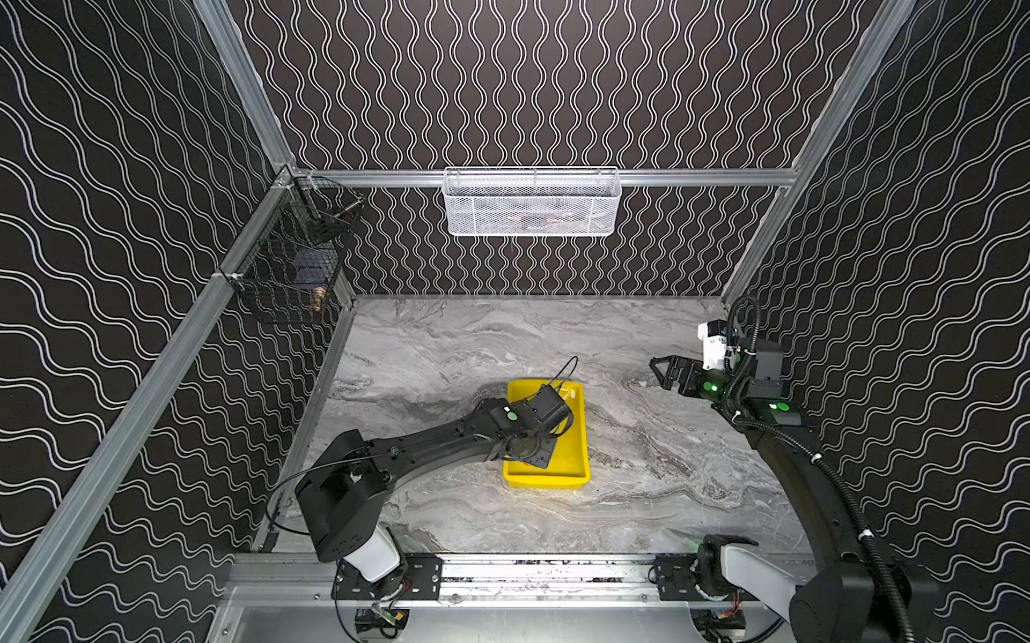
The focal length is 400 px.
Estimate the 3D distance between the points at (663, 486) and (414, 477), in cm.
60.7
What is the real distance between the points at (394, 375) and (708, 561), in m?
0.801
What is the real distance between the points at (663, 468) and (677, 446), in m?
0.069
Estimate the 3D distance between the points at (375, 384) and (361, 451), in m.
0.604
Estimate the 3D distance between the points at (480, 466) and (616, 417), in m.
0.348
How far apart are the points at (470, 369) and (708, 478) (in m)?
0.620
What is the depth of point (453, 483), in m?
0.879
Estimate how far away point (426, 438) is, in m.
0.501
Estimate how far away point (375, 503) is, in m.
0.425
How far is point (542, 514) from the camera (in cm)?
83.6
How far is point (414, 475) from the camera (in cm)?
47.9
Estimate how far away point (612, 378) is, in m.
1.049
